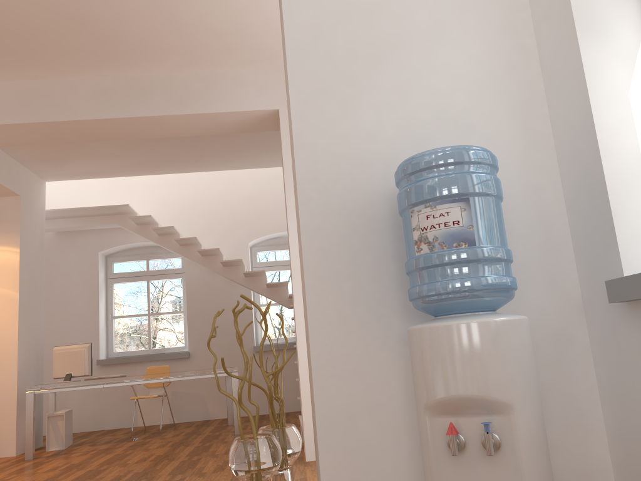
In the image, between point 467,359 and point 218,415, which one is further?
point 218,415

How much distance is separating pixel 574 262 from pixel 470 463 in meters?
1.00

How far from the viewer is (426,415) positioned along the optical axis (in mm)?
1825

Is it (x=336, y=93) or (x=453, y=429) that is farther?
(x=336, y=93)

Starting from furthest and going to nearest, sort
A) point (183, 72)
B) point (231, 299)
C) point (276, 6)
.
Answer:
1. point (231, 299)
2. point (183, 72)
3. point (276, 6)

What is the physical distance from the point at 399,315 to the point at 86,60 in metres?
3.80

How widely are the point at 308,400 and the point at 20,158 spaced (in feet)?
15.3

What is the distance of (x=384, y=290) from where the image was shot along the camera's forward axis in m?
2.22

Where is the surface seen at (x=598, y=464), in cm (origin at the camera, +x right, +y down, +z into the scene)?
(107, 86, 213)

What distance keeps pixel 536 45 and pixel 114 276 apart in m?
7.75

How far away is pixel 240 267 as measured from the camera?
26.1 ft

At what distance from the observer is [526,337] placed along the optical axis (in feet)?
5.93

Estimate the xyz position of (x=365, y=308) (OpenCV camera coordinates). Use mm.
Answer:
(180, 269, 2199)

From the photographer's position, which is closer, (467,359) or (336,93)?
(467,359)

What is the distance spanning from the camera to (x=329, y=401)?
2.12 metres

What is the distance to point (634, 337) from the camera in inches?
76.4

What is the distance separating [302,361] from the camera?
14.9ft

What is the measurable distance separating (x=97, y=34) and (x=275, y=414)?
340 cm

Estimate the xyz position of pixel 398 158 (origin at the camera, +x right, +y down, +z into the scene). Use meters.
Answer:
(0.33, -0.34, 2.33)

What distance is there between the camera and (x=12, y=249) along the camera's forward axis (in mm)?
6580

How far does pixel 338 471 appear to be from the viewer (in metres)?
2.07

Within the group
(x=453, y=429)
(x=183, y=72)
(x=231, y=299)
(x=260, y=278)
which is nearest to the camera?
(x=453, y=429)

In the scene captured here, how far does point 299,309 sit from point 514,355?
298 cm
